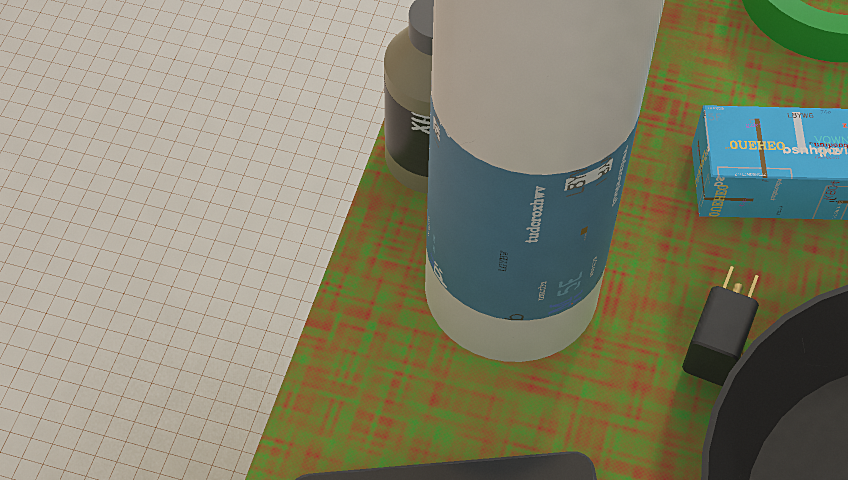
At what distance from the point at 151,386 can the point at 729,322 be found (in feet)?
3.591

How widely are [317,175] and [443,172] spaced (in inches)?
48.69

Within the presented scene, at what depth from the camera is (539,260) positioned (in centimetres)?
63.0

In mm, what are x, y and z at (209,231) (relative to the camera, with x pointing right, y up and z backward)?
(-267, 11, -1790)

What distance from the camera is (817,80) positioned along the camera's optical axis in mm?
809

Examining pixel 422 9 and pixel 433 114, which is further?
pixel 422 9

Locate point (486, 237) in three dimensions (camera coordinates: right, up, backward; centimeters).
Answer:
(2.7, 0.1, -62.2)

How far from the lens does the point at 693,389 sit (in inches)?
27.53

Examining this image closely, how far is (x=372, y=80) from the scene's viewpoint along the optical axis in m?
1.929

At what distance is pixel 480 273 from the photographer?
648mm

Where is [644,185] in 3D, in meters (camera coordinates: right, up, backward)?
(0.118, 0.029, -0.767)

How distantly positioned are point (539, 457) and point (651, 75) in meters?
0.251

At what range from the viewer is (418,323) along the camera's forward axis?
0.717 metres

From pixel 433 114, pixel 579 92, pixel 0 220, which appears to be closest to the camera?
pixel 579 92

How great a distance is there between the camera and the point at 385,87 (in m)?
0.720

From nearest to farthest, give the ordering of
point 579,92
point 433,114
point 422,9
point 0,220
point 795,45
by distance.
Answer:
1. point 579,92
2. point 433,114
3. point 422,9
4. point 795,45
5. point 0,220

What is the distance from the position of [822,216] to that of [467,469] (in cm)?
24.0

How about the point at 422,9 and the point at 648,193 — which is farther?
the point at 648,193

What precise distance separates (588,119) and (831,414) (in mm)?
229

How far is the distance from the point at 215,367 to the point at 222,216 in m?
0.215

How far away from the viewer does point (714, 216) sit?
0.755 m

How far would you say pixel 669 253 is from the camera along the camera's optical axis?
0.743 meters

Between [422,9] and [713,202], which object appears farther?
[713,202]
